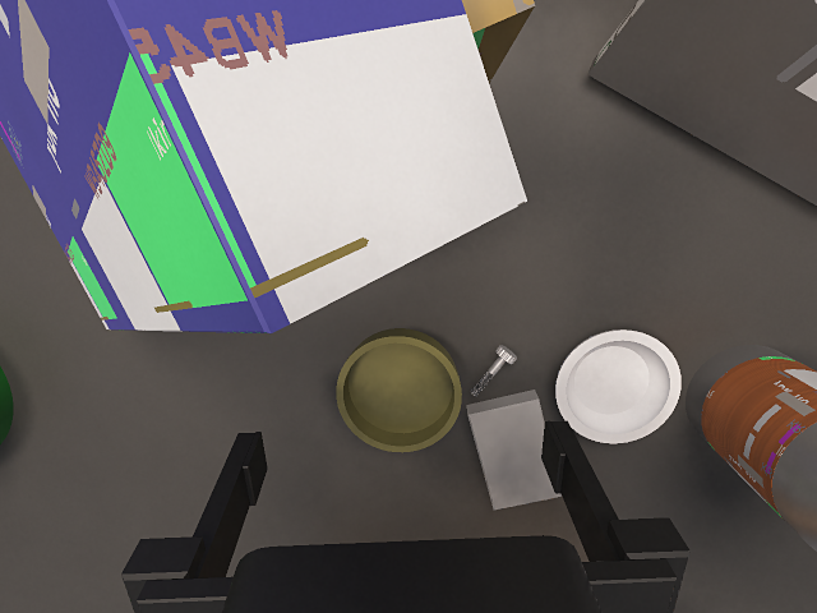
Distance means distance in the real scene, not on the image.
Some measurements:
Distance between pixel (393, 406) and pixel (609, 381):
100 mm
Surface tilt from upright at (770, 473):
1°
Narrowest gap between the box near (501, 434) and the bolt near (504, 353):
5 mm
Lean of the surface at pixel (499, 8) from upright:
90°
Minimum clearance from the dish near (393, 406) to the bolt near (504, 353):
5 mm
